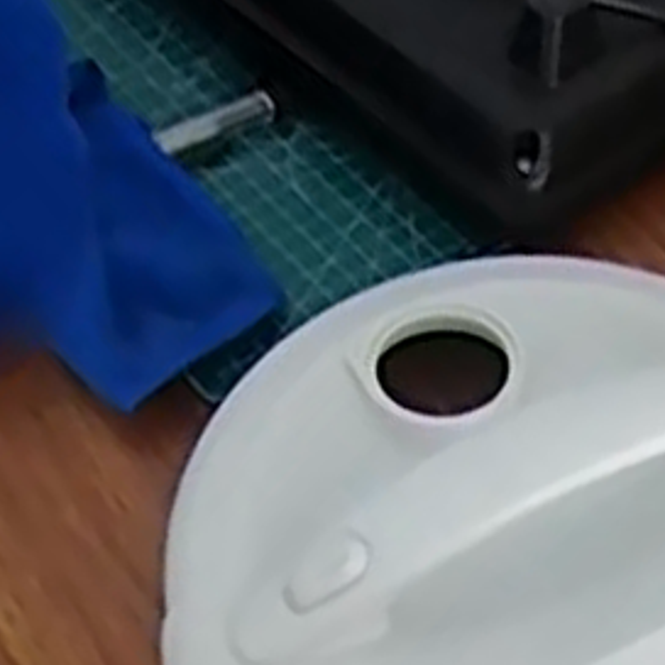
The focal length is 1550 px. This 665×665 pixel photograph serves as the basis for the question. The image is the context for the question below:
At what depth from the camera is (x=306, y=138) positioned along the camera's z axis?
0.57m

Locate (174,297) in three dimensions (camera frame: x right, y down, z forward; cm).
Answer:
(-4.9, -1.1, 50.2)

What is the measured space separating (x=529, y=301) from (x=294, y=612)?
0.13 m

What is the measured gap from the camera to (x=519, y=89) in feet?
1.70

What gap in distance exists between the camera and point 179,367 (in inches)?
19.35

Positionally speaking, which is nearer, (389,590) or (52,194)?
(389,590)

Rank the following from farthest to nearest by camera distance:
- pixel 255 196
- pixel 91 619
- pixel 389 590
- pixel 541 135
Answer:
pixel 255 196
pixel 541 135
pixel 91 619
pixel 389 590

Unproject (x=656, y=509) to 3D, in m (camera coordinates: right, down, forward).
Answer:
(0.089, 0.049, 0.420)

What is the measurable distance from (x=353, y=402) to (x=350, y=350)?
0.02 metres

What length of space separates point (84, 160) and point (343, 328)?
0.11 m

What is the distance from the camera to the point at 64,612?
1.461 feet

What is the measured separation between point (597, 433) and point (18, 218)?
21.2cm

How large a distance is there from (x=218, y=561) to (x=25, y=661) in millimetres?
62

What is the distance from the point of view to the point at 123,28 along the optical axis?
61.9cm

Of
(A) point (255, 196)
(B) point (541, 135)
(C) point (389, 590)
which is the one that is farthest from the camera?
(A) point (255, 196)

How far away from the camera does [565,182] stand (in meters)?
0.52

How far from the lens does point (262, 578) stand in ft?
1.34

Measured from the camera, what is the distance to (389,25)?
22.05 inches

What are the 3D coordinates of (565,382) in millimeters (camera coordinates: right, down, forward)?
(65, 14, 427)

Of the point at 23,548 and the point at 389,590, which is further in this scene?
the point at 23,548

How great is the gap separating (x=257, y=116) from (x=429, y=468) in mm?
209

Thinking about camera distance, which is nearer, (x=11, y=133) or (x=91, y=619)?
(x=91, y=619)

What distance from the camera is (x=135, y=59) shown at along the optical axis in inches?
23.87
